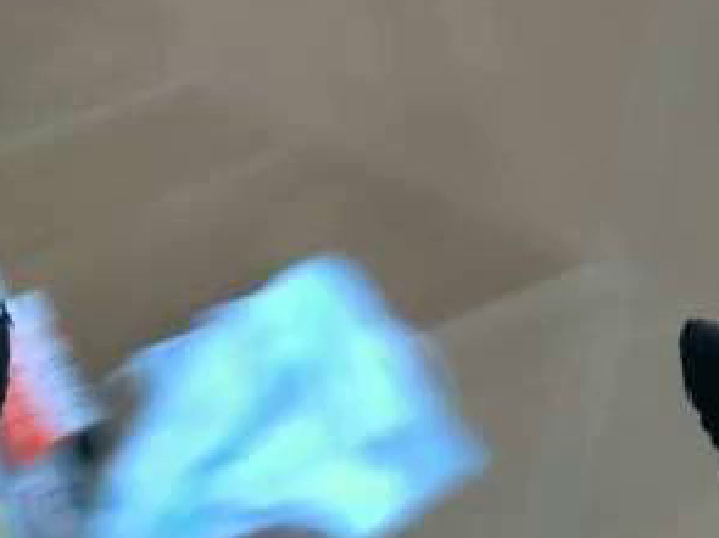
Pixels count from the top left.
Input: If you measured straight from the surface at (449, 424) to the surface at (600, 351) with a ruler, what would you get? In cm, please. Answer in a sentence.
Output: As the crow flies, the surface at (449, 424) to the surface at (600, 351) is 6.5 cm.
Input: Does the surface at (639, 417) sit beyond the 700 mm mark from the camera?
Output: no
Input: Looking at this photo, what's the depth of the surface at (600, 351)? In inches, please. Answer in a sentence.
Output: The surface at (600, 351) is at a depth of 12.5 in.
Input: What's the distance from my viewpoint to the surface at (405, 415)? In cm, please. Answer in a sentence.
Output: In this image, the depth of the surface at (405, 415) is roughly 26.9 cm.
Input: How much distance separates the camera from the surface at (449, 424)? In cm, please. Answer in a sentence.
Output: The camera is separated from the surface at (449, 424) by 30.1 cm.
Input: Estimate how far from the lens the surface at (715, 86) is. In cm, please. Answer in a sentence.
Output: In camera coordinates, the surface at (715, 86) has a depth of 38.0 cm.
